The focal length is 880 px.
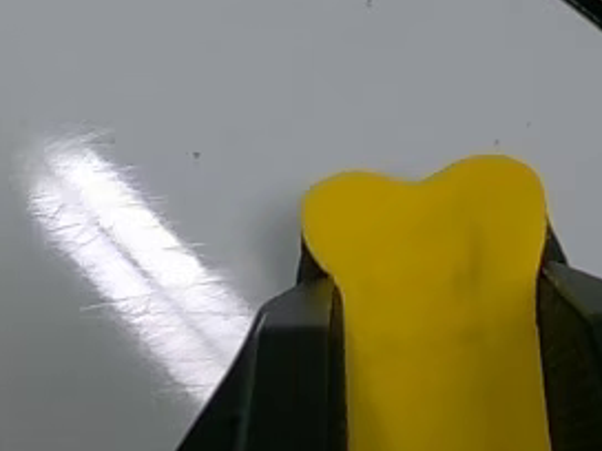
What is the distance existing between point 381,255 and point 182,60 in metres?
0.065

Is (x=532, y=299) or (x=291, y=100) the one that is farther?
(x=291, y=100)

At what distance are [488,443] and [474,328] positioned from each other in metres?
0.013

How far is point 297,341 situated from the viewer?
0.269 feet

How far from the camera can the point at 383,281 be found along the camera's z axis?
0.332ft

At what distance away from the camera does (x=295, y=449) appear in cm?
6.8

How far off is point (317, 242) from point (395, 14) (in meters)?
0.060

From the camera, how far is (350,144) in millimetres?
143

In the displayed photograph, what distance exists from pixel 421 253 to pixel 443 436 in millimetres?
21

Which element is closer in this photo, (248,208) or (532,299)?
(532,299)

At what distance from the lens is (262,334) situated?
3.29 inches

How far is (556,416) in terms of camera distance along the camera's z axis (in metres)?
0.089

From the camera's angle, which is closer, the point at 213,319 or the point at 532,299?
the point at 532,299

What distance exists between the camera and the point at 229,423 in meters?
0.074

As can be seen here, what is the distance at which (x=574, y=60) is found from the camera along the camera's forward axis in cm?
14.2

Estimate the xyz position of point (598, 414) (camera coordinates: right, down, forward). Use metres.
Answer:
(0.025, 0.016, 0.073)

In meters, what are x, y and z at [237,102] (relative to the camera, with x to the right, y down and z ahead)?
(-0.010, -0.021, 0.148)

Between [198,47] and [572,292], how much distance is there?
8.6 centimetres

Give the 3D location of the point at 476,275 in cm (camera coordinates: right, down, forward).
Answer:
(2.0, 0.6, 10.0)

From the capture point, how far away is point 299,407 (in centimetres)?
7.2
